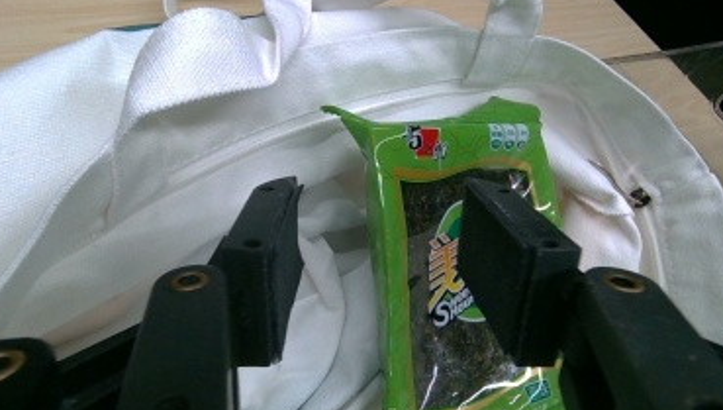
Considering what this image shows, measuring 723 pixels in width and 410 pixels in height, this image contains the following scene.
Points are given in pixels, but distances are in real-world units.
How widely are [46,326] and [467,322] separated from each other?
0.14 metres

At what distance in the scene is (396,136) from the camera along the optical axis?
0.16 meters

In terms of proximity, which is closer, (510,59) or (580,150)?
(510,59)

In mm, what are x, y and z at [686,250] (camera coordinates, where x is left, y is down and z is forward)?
(-146, 20, 192)

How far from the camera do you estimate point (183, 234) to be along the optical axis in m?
0.15

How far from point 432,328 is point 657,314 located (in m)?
0.10

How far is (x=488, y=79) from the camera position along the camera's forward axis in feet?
0.68

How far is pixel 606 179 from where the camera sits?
21.3cm

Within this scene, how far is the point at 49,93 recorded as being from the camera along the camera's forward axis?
0.13 m

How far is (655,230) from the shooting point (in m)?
0.20

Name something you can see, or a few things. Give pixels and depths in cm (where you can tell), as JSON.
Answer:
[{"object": "white cloth tote bag", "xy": [85, 175], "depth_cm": 10.1}, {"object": "green snack packet", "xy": [461, 281]}]

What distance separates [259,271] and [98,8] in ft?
0.82

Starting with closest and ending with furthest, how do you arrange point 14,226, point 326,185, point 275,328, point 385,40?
point 275,328, point 14,226, point 385,40, point 326,185

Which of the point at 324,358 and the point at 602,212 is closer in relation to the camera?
the point at 324,358

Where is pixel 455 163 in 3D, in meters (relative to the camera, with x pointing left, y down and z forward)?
(-0.038, -0.016, 0.172)

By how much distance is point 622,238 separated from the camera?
8.14 inches

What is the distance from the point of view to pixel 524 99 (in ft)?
0.72

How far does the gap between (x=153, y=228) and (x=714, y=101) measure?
506 mm
